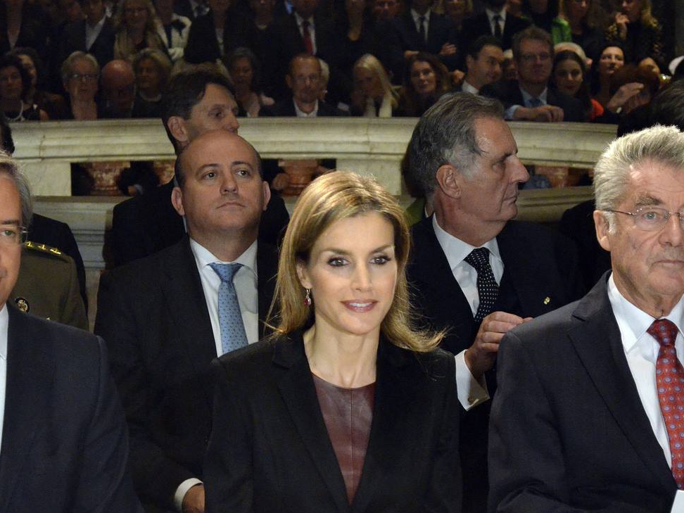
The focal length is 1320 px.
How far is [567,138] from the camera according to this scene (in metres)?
7.36

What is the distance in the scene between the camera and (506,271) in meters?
3.88

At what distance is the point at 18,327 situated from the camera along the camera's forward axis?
2748mm

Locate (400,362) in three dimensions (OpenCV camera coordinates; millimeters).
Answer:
(128, 234, 2913)

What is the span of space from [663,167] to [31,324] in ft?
4.58

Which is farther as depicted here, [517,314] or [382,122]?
[382,122]

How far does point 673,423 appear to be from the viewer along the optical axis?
2.83 metres

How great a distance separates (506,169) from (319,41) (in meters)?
7.39

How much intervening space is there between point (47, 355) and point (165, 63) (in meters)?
6.53

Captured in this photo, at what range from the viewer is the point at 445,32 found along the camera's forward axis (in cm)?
1139

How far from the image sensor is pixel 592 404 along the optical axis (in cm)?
283

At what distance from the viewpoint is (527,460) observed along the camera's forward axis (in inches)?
111

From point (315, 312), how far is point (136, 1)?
826cm

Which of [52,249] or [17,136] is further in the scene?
[17,136]

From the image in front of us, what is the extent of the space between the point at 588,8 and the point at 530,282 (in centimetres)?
820

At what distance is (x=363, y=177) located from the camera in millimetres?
2979

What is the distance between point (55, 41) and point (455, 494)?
8.73 metres

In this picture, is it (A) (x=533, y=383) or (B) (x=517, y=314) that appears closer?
(A) (x=533, y=383)

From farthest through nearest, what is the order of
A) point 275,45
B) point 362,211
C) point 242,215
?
point 275,45 → point 242,215 → point 362,211

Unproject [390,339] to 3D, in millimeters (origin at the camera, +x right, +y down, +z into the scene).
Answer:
(109, 186, 2960)

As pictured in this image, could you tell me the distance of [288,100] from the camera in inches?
347

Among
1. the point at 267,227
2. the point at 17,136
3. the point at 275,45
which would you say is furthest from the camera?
the point at 275,45

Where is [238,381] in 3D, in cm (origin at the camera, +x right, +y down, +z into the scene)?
(-22, 27, 285)
